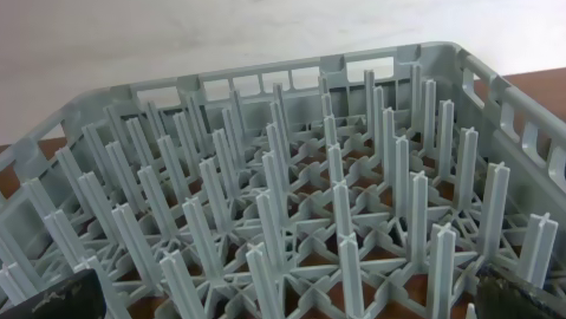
From where the camera stands, is point (95,217) or point (79,108) closer? Answer: point (95,217)
Compute the norm of the vector from point (498,37) to point (54,70). Answer in cm. Answer: 68.8 cm
Point (92,232) or point (54,70): which one is farther away from the camera? Answer: point (54,70)
What is the depth separation between point (316,220) and point (311,102), the farther of the two in cm? Answer: 15.6 cm
Can you tell how far point (498,37) is from the camera in cm? Answer: 56.9 cm
Give the 3D distance separating point (79,108) and point (311,102). Answer in cm. Answer: 29.8 cm
Distance from point (95,217) to point (316,220) in cm? Answer: 24.7 cm
